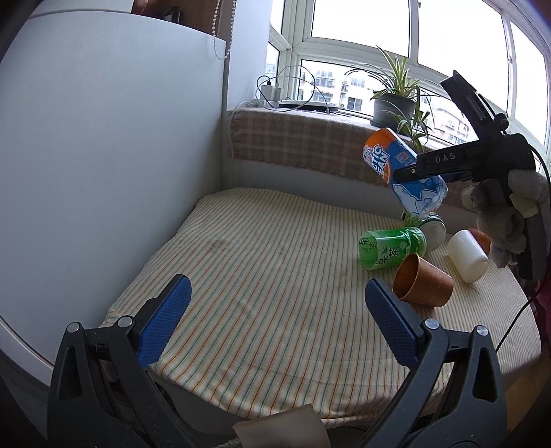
Q1. What's the camera depth reading for the brown paper cup near (422, 282), in cm? Answer in a sentence. (Use null if it's out of view.)
A1. The brown paper cup near (422, 282) appears at a camera distance of 22.2 centimeters.

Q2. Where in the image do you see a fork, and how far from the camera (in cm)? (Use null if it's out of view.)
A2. null

Q3. Where in the image can you see a striped cloth? (Use null if it's out of view.)
A3. (258, 248)

Q4. Depth of the green bottle from the viewer, in cm? Answer in a sentence. (Use null if it's out of view.)
A4. Along the camera's viewing axis, the green bottle is 29.0 centimeters out.

